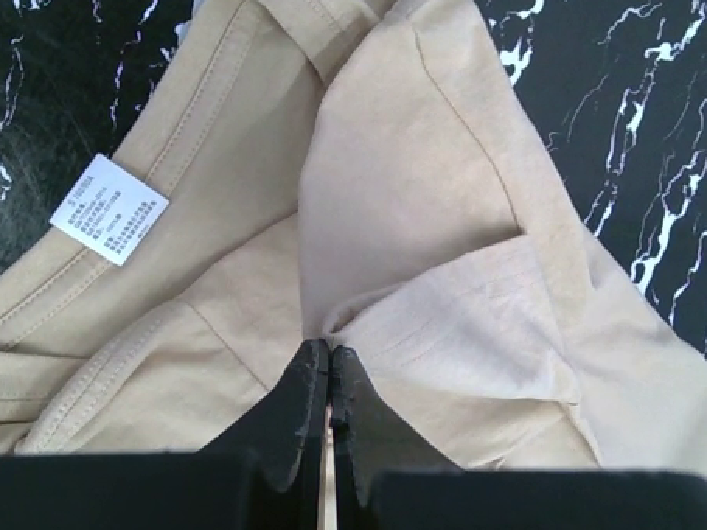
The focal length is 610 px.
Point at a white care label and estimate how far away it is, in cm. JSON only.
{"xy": [111, 209], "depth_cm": 22.5}
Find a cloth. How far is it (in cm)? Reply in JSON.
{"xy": [334, 87], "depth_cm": 23.2}
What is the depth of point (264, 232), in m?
0.252
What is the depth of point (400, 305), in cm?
24.8
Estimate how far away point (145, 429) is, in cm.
23.9
